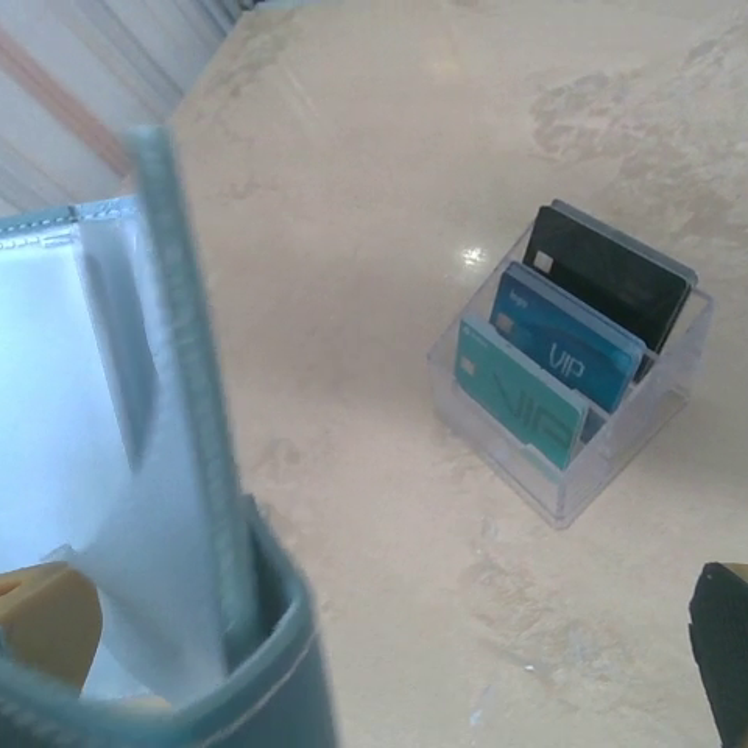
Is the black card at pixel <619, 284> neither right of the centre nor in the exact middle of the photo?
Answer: no
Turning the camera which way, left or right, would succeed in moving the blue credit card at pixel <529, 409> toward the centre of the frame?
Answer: right
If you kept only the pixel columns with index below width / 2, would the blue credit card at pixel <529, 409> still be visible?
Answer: no
